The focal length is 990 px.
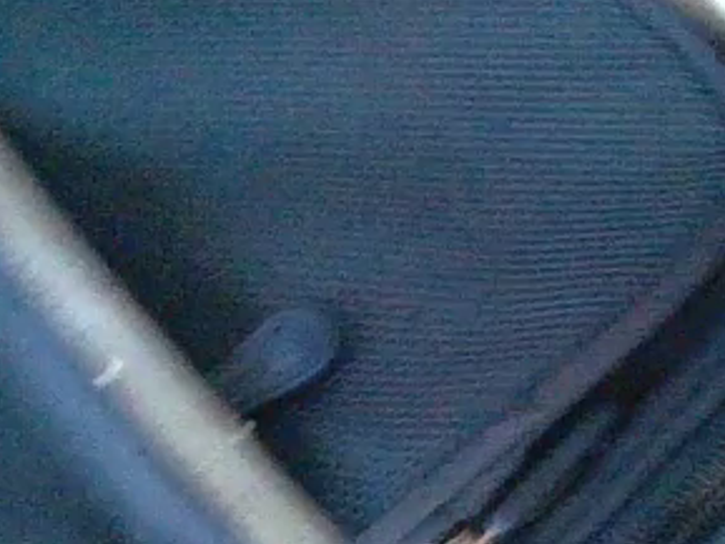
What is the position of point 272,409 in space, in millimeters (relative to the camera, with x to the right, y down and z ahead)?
(-14, 22, 158)

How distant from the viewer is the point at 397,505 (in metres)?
0.143

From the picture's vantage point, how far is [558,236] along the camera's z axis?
15.2 centimetres

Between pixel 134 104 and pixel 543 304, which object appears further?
pixel 134 104

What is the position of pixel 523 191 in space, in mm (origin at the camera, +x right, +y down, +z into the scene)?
(26, -13, 156)

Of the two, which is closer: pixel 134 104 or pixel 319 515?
pixel 319 515

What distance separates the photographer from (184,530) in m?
0.152

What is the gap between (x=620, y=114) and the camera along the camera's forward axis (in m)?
0.157

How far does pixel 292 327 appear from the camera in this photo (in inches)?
6.35

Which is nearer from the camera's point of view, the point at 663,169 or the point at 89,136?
the point at 663,169

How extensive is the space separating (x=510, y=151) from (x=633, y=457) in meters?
0.053

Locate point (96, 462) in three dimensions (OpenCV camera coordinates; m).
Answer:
(-0.042, 0.031, 0.163)

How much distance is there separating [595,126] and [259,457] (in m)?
0.074

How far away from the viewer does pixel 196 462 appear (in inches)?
6.08

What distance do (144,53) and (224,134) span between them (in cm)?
2.8

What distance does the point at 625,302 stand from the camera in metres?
0.144

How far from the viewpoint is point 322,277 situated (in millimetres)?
165

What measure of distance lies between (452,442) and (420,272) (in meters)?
0.029

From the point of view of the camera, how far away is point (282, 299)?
0.166 m

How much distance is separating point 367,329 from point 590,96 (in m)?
0.052

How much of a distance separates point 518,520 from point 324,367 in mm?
39
